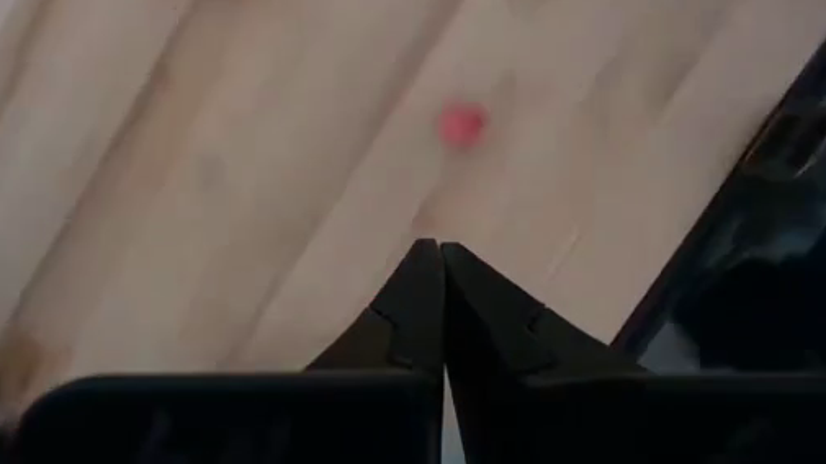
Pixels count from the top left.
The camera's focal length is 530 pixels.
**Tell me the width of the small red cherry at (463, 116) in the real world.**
2.8 centimeters

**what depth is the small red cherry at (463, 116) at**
32.7 centimeters

